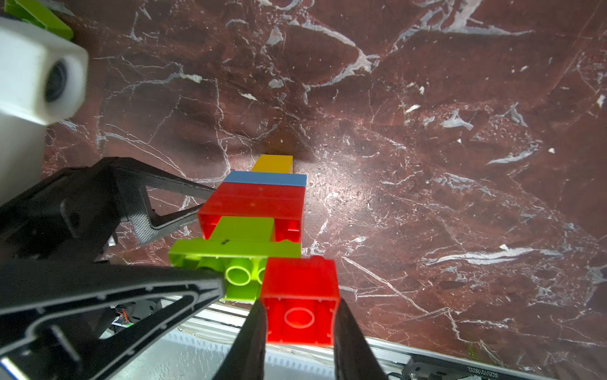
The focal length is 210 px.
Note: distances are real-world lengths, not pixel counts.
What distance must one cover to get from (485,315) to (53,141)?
22.26 inches

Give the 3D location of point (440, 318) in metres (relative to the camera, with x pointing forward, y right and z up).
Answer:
(0.291, 0.194, -0.168)

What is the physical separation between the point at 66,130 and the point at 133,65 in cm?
12.2

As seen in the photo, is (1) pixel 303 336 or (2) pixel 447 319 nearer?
(1) pixel 303 336

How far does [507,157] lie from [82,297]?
29.4 centimetres

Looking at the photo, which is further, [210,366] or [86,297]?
[210,366]

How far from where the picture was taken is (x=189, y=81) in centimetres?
19.5

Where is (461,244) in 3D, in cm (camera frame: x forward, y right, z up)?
(23.6, 18.0, -6.0)

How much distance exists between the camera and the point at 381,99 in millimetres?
182

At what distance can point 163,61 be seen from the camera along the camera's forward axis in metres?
0.19

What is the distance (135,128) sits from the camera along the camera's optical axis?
22.3 cm

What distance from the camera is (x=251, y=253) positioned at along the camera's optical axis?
103 millimetres

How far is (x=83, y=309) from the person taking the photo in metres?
0.08

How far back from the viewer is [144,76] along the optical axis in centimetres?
19.8

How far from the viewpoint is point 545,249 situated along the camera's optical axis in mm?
225

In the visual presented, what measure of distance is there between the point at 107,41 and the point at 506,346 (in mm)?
581

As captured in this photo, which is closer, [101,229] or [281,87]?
[101,229]

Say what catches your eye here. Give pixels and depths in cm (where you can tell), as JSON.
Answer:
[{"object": "small red brick", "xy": [300, 286], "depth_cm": 8.9}, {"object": "loose lime green brick", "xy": [39, 16]}]
